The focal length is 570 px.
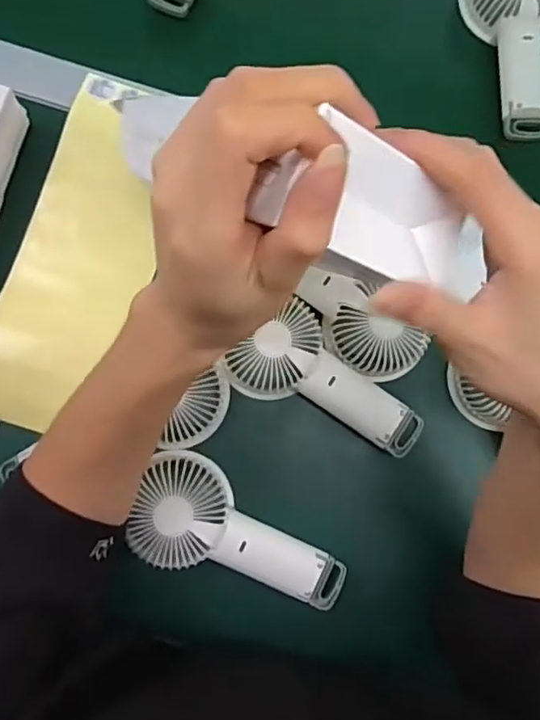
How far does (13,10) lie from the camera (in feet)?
1.646

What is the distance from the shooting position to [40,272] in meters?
0.479

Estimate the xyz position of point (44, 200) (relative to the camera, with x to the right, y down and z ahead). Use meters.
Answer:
(-0.187, -0.132, 0.476)

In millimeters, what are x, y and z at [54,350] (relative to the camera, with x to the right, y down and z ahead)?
(-183, -8, 490)

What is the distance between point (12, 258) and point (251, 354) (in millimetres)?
215

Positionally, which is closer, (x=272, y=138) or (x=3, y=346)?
(x=272, y=138)

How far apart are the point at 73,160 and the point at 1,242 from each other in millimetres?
90

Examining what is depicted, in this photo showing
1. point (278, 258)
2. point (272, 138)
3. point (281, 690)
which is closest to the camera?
point (272, 138)

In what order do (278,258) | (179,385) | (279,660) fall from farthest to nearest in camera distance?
(279,660) → (179,385) → (278,258)

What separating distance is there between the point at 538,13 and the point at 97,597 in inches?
23.26

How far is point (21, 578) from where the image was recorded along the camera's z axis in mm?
334

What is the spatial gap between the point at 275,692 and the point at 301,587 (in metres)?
0.103

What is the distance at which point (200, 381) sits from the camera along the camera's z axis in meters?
0.450

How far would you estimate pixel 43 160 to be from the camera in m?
0.477

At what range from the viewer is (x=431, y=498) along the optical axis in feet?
1.707

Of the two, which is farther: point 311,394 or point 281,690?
point 311,394

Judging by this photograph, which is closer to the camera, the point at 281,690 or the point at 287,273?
the point at 287,273

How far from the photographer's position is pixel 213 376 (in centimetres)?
45.7

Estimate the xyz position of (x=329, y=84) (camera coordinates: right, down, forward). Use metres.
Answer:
(0.021, -0.097, 0.201)

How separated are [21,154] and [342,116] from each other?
1.201ft

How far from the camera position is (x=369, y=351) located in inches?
18.50

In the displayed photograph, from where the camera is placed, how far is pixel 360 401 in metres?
0.458

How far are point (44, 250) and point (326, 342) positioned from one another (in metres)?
0.248
